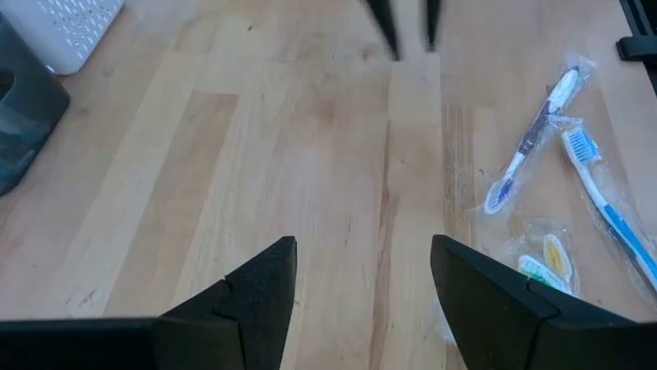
Question: How far from the camera would you say the spot at column 103, row 175 is?
(a) 169 mm (b) 100 mm (c) 286 mm (d) 60 mm
Answer: (c) 286 mm

Question: is the spot at column 266, row 344 further away than 48 mm from cam
(a) Yes (b) No
Answer: (a) Yes

Question: In this picture, how far from the camera is the spot at column 638, row 79?
(a) 421 mm (b) 300 mm
Answer: (b) 300 mm

Question: Find the distance between the spot at column 381, row 293 and the camera.
(a) 226 mm (b) 476 mm (c) 51 mm (d) 108 mm
Answer: (a) 226 mm

Question: how far apart the spot at column 103, row 175 and the spot at column 381, row 293
(a) 249 mm (b) 141 mm
Answer: (a) 249 mm

Question: Distance of the spot at column 408, row 186 from camera < 120 mm?
(a) No (b) Yes
Answer: (a) No

Question: Taking depth into account, what's the distance between the spot at column 528, row 206 and the spot at column 266, row 344?
(a) 510 mm (b) 1078 mm (c) 241 mm (d) 114 mm
Answer: (c) 241 mm

Question: Say the depth of the spot at column 528, row 206.
(a) 249 mm (b) 131 mm (c) 475 mm (d) 69 mm
Answer: (a) 249 mm

